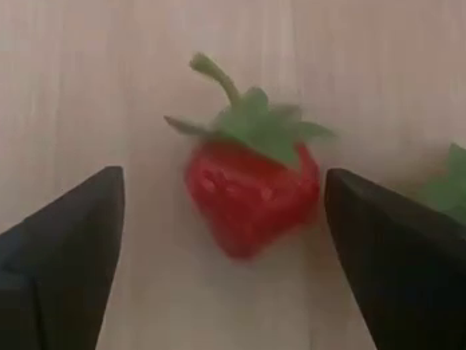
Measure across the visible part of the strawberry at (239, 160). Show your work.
Real size ≈ 3.6 cm
Edges: (206, 220), (270, 105)
Size in the image = √((270 − 206)² + (220 − 105)²) = 132 px
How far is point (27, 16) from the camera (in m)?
0.14
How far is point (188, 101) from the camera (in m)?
0.13
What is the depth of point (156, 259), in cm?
12.4
